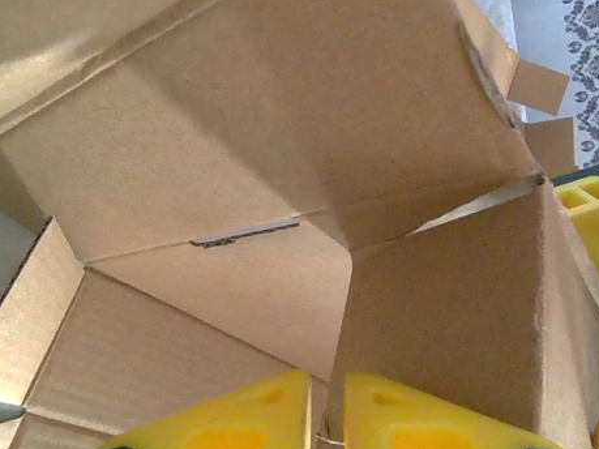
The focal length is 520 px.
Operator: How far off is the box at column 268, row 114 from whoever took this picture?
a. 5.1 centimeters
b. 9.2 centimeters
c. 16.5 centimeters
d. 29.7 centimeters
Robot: b
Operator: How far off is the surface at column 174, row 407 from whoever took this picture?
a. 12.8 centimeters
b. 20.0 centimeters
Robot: b
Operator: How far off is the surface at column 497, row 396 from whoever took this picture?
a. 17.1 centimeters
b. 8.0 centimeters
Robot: b
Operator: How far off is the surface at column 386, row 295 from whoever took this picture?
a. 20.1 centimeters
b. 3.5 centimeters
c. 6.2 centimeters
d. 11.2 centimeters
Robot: d
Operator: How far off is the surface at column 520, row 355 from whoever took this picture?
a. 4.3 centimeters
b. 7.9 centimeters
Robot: b
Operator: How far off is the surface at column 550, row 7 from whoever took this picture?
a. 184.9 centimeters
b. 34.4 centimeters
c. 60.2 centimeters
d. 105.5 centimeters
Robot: c
